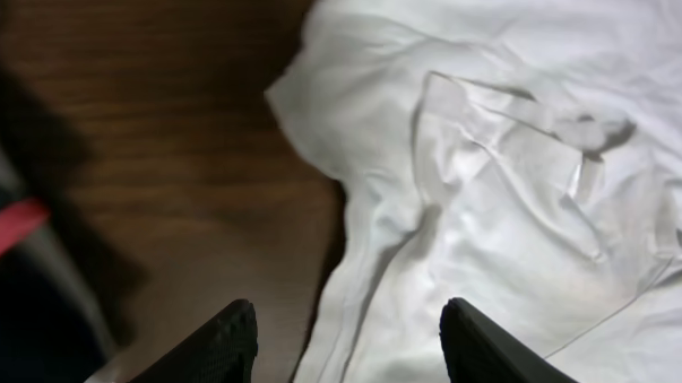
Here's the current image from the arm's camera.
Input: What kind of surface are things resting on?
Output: They are on a dark brown surface that looks like wood.
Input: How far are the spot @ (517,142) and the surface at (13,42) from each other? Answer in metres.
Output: A straight line from the spot @ (517,142) to the surface at (13,42) would be 0.266 metres long.
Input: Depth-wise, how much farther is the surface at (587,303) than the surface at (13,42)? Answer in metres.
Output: How much farther the surface at (587,303) is than the surface at (13,42) from the camera: 0.045 metres.
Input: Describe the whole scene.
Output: A crumpled white cloth, possibly a garment, covers much of the right side of a dark brown, wood-like surface. Two dark gripper tips reach in from the bottom edge. At the left edge there is a blurry dark object with a red patch and a pale stripe.
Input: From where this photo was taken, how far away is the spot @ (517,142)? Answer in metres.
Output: The range from the camera to the spot @ (517,142) is 0.215 metres.
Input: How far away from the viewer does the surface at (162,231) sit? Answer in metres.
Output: From where the picture was taken, the surface at (162,231) is about 0.185 metres away.
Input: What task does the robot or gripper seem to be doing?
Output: Handling or folding white fabric
